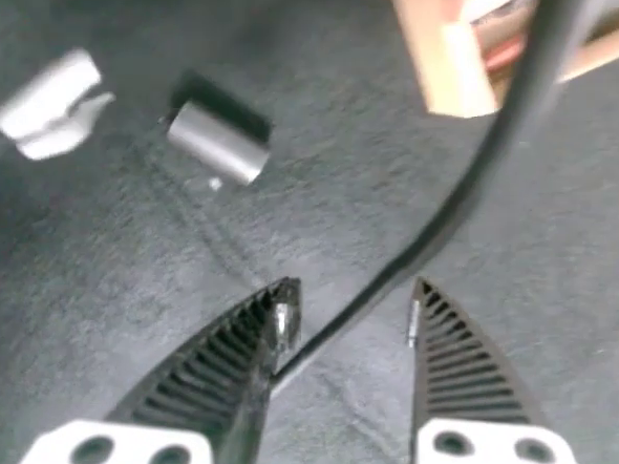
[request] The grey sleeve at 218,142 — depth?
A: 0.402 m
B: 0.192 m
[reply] B
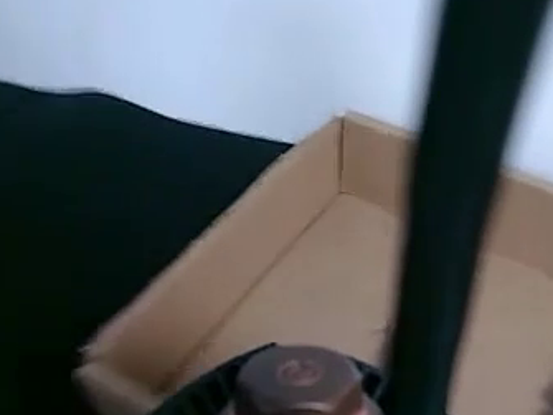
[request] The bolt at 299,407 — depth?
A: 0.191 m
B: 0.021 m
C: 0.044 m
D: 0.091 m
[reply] D
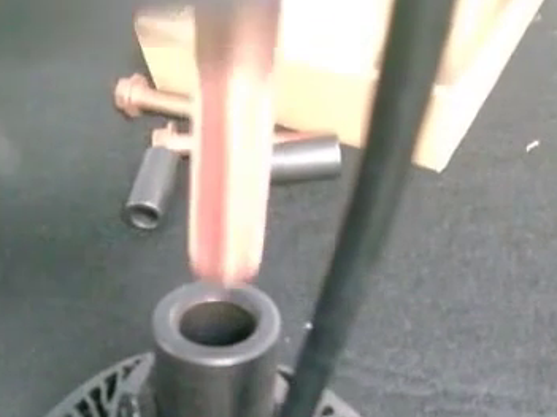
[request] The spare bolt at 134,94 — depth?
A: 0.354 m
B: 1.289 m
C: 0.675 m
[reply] A
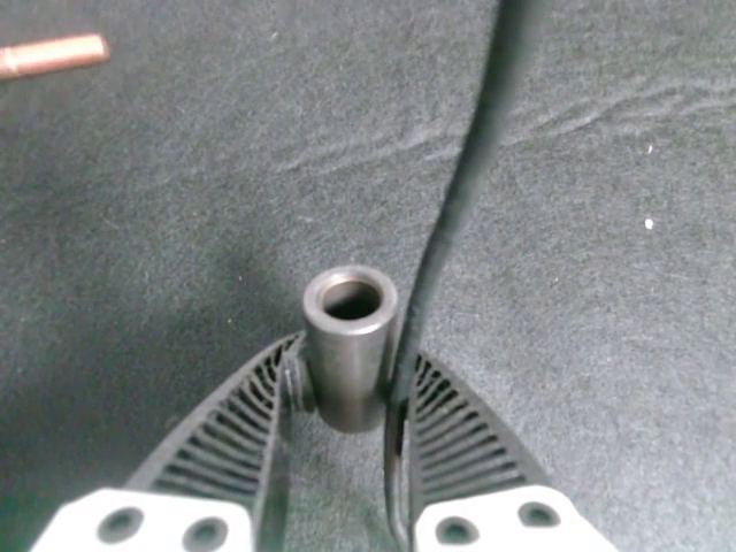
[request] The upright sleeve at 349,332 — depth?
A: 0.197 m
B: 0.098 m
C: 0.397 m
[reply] B
